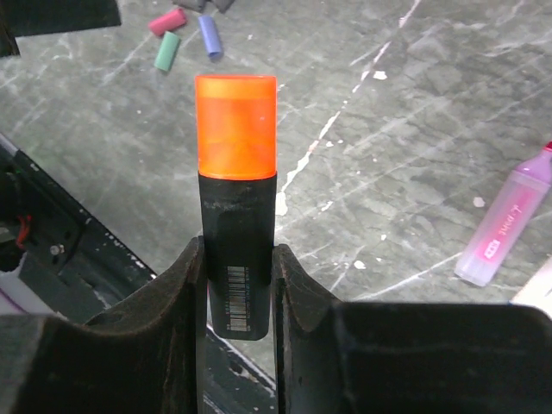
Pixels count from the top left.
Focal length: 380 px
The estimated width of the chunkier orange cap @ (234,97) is 2.5cm.
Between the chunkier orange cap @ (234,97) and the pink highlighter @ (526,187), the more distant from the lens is the pink highlighter.
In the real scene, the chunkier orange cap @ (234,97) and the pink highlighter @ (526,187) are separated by 21.5cm, point to point.
